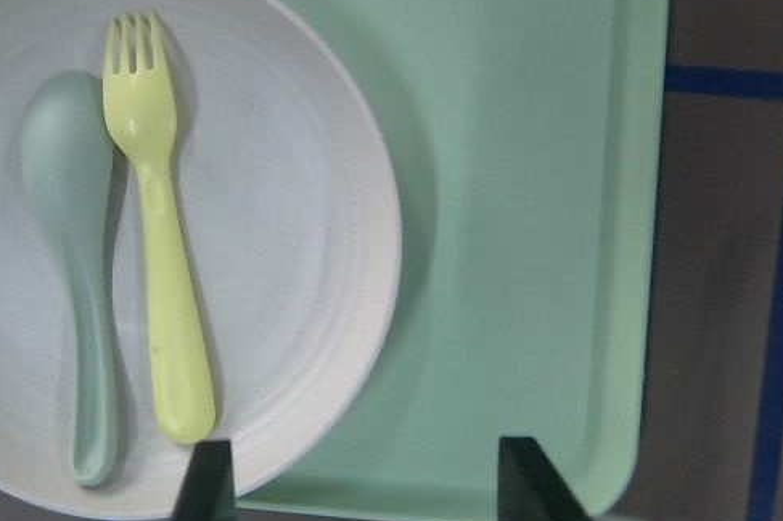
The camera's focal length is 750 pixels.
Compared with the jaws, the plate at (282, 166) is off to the left.
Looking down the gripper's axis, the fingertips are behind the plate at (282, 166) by twelve centimetres.
